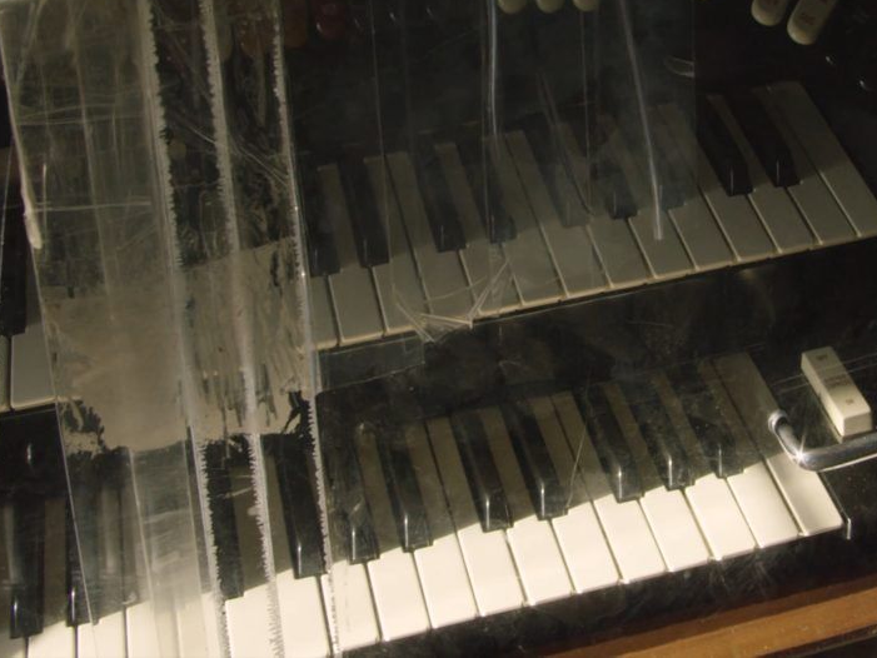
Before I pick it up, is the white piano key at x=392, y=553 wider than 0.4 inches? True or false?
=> true
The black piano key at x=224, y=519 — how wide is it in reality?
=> ~0.5 inches
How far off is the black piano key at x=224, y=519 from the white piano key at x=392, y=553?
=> ~5.5 inches
